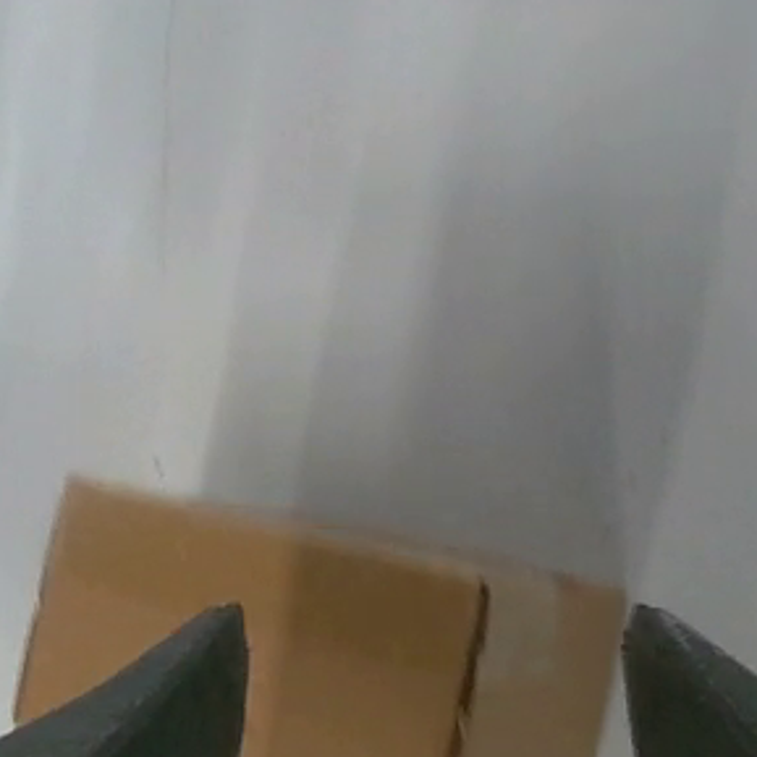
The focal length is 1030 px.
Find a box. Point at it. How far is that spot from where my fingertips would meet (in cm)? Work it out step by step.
Where the fingertips would meet: at (435, 631), depth ≈ 14.9 cm
Box: at (428, 690), depth ≈ 19.4 cm
Forward = object depth − fingertip depth = 19.4 − 14.9 = 4.5 cm
Right of the fingertips ≈ -0.2 cm
Down from the fingertips ≈ 1.6 cm
Total distance = √(forward² + right² + down²) = √(4.5² + (-0.2)² + 1.6²) = 4.8 cm
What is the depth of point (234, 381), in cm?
34.3
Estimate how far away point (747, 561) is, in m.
0.269
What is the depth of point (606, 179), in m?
0.293
